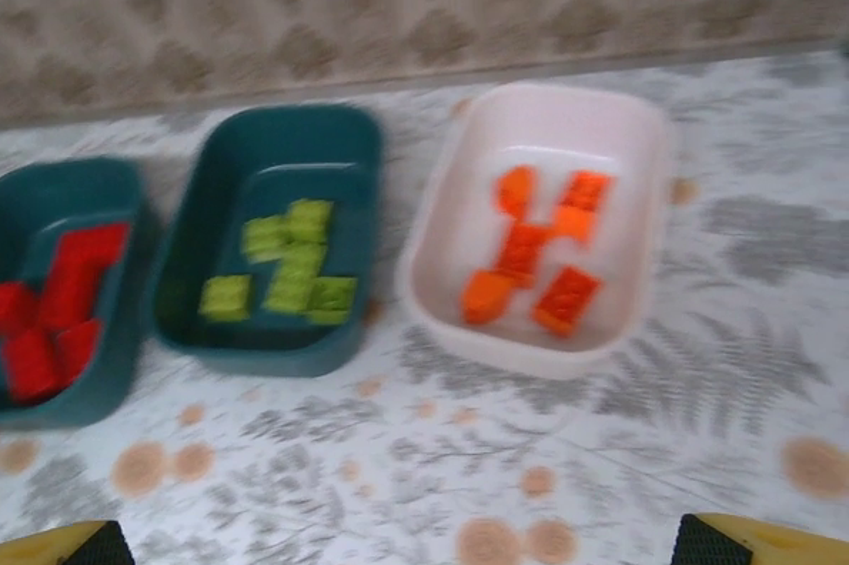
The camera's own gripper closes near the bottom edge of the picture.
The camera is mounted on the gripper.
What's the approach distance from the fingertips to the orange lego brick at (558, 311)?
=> 301 millimetres.
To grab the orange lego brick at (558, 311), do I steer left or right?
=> Right.
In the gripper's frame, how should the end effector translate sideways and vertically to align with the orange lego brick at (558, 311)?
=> Right 118 millimetres and down 85 millimetres.
